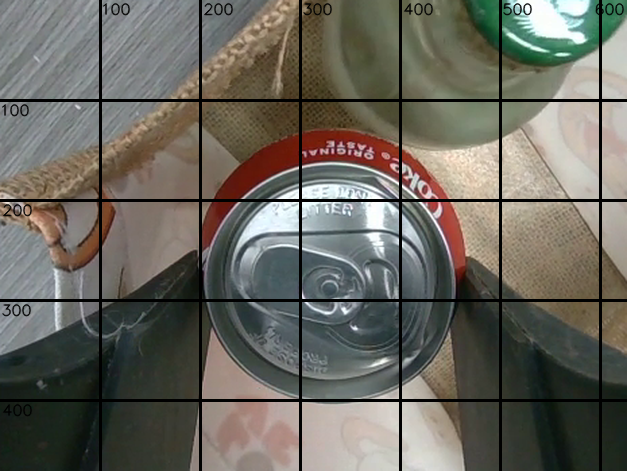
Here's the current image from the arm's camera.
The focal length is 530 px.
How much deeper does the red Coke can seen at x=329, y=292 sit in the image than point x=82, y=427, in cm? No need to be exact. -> Around 5 cm.
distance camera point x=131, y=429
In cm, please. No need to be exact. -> Around 9 cm.
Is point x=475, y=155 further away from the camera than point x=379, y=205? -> Yes.
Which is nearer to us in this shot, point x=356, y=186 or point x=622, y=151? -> Point x=356, y=186.
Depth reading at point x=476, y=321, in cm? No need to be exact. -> Around 11 cm.
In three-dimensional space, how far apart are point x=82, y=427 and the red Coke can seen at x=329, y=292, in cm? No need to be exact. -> Around 6 cm.
